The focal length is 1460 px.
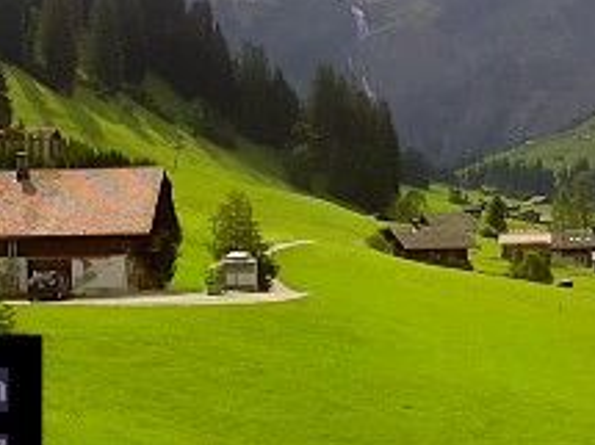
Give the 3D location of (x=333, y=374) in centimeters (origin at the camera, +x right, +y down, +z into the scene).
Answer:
(157, 654, 6280)

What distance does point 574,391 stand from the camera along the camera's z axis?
67548mm

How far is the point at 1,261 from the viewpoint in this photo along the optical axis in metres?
81.1

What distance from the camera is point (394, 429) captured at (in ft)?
184

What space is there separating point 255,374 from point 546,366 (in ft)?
62.5

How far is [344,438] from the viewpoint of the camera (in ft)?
178

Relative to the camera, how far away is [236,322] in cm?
6935

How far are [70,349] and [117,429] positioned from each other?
10.9 meters

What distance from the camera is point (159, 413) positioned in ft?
175

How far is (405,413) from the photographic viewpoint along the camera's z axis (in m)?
58.4

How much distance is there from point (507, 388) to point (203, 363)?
563 inches

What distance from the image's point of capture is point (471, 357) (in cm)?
7131

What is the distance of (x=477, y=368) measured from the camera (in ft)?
226

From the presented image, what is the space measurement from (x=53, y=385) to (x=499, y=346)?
97.4 feet

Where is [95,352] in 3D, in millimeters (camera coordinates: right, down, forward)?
(-8071, 5245, 59820)

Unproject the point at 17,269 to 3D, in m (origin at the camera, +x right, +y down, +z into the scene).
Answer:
(-15.15, 2.58, 81.49)

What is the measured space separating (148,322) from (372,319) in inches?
560
